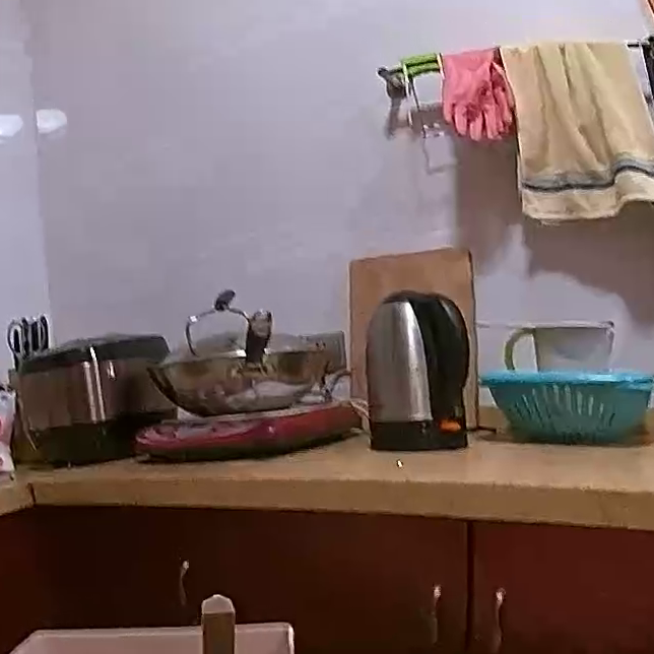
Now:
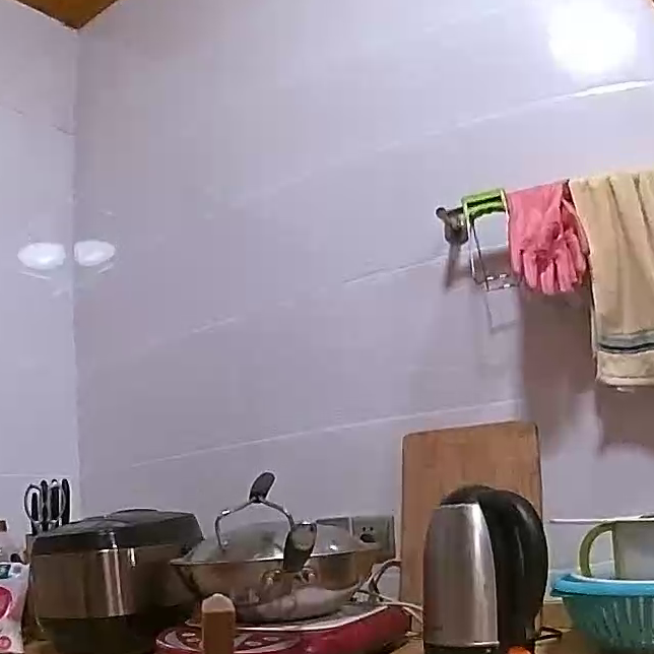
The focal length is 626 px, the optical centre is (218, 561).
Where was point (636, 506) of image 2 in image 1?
[556, 318]
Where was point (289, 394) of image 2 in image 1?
[246, 230]
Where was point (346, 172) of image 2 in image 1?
[296, 37]
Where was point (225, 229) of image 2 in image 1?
[183, 88]
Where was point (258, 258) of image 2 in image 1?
[214, 113]
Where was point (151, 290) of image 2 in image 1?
[113, 146]
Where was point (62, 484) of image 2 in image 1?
[41, 320]
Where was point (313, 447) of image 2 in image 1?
[268, 275]
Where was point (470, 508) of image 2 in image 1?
[402, 306]
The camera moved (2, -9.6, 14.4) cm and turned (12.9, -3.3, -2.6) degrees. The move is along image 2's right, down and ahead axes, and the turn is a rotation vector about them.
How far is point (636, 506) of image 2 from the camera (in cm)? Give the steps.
In image 1: (556, 318)
Lens distortion: too large to triangulate
Depth ≈ 85.3 cm
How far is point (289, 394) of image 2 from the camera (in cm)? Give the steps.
In image 1: (246, 230)
Lens distortion: too large to triangulate
Depth ≈ 126.9 cm
